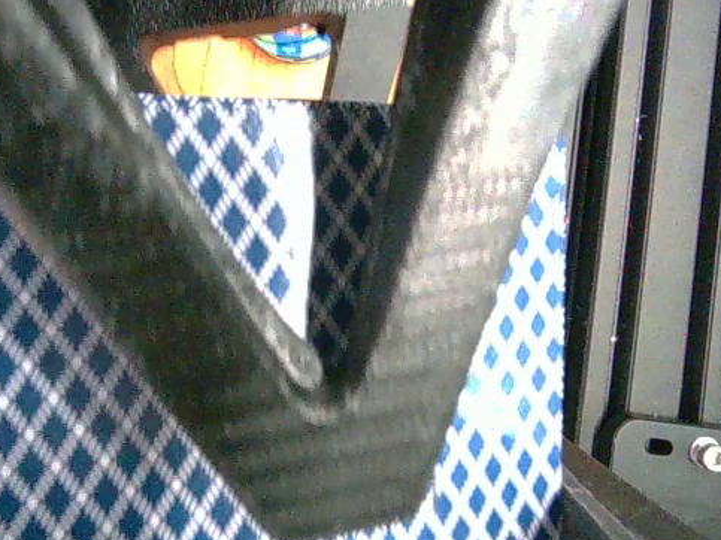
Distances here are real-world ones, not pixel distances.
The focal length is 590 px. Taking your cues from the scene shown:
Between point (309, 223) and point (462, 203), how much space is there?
2.0 cm

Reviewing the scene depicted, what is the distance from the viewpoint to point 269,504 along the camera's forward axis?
53 millimetres

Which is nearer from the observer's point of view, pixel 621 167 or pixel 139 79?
pixel 139 79

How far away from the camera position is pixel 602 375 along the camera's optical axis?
244mm

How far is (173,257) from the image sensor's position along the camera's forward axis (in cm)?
4.2

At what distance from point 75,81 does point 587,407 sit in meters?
0.244

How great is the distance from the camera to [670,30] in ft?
0.803

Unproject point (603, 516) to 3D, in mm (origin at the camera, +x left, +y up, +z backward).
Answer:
(-26, -27, -66)

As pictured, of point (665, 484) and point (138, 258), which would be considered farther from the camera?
point (665, 484)

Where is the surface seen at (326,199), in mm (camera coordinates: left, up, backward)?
(4, 7, -61)

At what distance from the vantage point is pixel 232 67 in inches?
8.90

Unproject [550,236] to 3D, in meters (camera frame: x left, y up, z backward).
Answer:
(-0.022, 0.004, -0.070)

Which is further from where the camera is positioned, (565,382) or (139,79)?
(565,382)

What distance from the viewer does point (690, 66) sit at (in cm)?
24.6

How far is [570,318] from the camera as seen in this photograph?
0.248 metres

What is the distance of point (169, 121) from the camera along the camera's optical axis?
0.056 m

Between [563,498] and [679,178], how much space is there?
0.214 m

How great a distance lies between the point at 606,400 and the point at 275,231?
0.222 metres

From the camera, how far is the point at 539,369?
2.75 inches

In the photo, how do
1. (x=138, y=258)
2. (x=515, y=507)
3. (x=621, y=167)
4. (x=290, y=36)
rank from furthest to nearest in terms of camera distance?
(x=621, y=167) > (x=290, y=36) > (x=515, y=507) > (x=138, y=258)

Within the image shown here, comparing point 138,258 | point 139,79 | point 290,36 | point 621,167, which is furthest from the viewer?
point 621,167

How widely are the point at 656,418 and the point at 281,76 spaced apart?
0.199 metres
